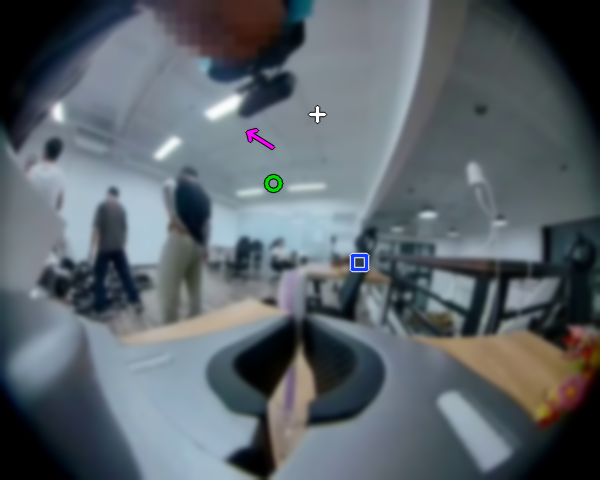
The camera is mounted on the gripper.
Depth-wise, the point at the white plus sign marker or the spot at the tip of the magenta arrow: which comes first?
the point at the white plus sign marker
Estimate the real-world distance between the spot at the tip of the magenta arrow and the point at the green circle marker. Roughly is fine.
2.8 metres
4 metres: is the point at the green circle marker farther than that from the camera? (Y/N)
Y
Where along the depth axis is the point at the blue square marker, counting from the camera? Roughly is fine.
0.9 metres
